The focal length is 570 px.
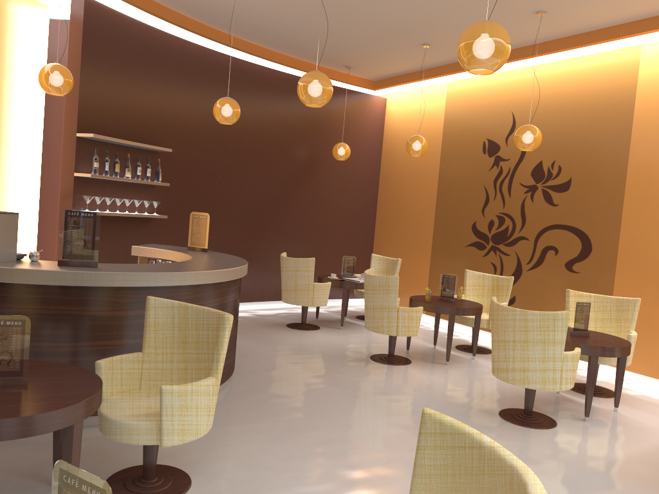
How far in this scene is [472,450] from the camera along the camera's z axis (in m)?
1.72

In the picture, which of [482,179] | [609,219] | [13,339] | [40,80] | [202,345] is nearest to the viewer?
[13,339]

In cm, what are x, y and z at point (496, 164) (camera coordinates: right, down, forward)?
(243, -119, 829)

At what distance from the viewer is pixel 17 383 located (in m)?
2.73

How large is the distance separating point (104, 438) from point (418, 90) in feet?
25.4

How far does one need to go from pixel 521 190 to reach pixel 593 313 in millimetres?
2252

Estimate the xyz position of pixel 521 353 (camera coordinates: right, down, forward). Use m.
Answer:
(1.55, 0.86, 4.61)

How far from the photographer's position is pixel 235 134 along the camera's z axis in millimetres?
8590

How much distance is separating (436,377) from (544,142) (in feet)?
12.1

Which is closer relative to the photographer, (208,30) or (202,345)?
(202,345)

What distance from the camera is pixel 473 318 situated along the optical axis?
720 cm

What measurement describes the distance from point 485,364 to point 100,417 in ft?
15.9

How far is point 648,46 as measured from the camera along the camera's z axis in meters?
6.55

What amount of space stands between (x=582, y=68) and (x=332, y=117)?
13.3 feet

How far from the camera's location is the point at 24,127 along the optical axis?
6.66 meters

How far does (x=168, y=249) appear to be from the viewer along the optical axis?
5.95 m

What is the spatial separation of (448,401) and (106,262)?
4404mm

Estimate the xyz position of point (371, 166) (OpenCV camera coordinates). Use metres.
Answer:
(0.75, -1.47, 10.38)

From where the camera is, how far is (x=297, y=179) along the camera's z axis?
9466 millimetres

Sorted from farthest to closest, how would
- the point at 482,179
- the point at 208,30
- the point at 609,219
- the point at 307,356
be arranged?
the point at 482,179
the point at 208,30
the point at 609,219
the point at 307,356

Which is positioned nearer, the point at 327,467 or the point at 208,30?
the point at 327,467

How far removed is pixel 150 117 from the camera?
24.3 ft

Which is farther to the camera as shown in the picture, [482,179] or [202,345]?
[482,179]
